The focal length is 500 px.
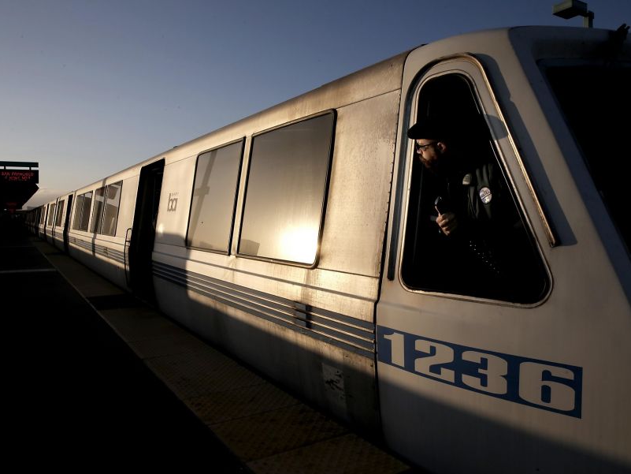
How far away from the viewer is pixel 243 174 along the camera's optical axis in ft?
15.7

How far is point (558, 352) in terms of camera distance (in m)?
2.06

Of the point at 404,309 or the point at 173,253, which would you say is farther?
the point at 173,253

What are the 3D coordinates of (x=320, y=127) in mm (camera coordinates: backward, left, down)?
(-3698, -33, -803)

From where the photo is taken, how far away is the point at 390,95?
9.87 feet

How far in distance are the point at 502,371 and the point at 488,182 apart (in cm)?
91

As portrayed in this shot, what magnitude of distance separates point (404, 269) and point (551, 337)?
86 cm

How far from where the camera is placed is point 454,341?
2.43m

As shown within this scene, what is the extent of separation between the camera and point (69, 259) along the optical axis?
1725 cm

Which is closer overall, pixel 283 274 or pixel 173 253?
pixel 283 274

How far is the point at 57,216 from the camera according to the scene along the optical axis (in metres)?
22.0

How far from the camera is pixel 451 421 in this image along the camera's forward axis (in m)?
2.47

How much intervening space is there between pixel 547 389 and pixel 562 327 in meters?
0.27

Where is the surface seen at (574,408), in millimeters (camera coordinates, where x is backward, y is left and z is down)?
(-2018, -1029, 682)

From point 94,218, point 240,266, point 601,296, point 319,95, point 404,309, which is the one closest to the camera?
point 601,296

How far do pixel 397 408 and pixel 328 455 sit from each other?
0.62m

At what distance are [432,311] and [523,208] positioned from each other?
677mm

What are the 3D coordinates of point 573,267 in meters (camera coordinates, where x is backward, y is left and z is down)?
(-2.06, -1.04, 0.12)

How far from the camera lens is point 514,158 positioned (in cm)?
228

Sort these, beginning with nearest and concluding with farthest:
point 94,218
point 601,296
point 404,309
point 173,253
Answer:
point 601,296, point 404,309, point 173,253, point 94,218

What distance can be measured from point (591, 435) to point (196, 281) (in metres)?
4.32

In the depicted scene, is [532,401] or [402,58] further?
[402,58]

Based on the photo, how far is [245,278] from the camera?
14.6 ft
